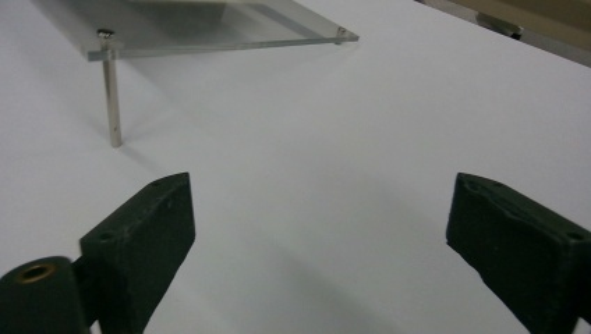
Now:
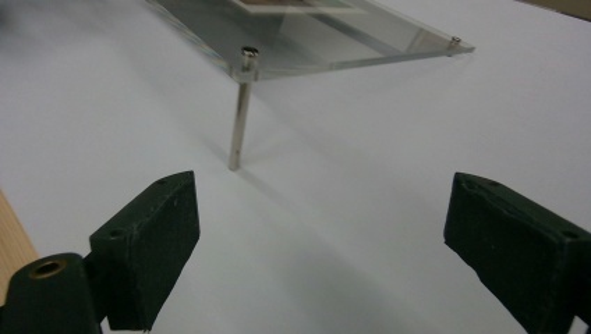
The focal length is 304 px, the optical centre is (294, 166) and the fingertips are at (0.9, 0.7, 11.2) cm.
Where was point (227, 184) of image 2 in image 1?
[111, 161]
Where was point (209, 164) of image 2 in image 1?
[91, 142]
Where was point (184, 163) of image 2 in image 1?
[65, 141]
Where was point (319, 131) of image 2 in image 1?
[203, 109]
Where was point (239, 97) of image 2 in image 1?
[105, 75]
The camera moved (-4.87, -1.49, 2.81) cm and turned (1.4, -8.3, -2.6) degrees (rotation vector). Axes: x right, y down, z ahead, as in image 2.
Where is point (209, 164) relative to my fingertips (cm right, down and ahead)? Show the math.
Same point in image 1: (91, 142)
Lens distortion: small
With the camera's turn undone = (91, 142) rotated by (-1.4, 8.3, 2.6) degrees = (151, 144)
Shift in x = 151 - 209 = -58 px
Pixels from centre = 151 - 294 = -143 px
Depth = (focal length × move right - pixels from centre × move ahead) / shift = (304 × (-4.87) - (-143) × 2.81) / (-58) = (-1480.48 - (-401.83)) / (-58) = -1078.65 / (-58) = 18.6 cm
Right of the camera = (x - centre x) × depth / focal length = (209 - 294) × 18.6 / 304 = -5.2 cm
Down from the camera = (y - centre y) × depth / focal length = (164 - 166) × 18.6 / 304 = -0.1 cm
Offset = (right, down, depth) - fingertips = (-5.2, -0.1, 18.6) - (0.9, 0.7, 11.2) = (-6.1, -0.8, 7.4) cm
Between the fingers? no
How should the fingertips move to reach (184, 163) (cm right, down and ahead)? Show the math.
Same point in image 1: (65, 141)
Lens distortion: small
With the camera's turn undone = (65, 141) rotated by (-1.4, 8.3, 2.6) degrees = (129, 142)
Shift in x = 129 - 184 = -55 px
Pixels from centre = 129 - 294 = -165 px
Depth = (focal length × move right - pixels from centre × move ahead) / shift = (304 × (-4.87) - (-165) × 2.81) / (-55) = (-1480.48 - (-463.65)) / (-55) = -1016.83 / (-55) = 18.5 cm
Right of the camera = (x - centre x) × depth / focal length = (184 - 294) × 18.5 / 304 = -6.7 cm
Down from the camera = (y - centre y) × depth / focal length = (163 - 166) × 18.5 / 304 = -0.2 cm
Offset = (right, down, depth) - fingertips = (-6.7, -0.2, 18.5) - (0.9, 0.7, 11.2) = (-7.6, -0.9, 7.3) cm
Between the fingers? no
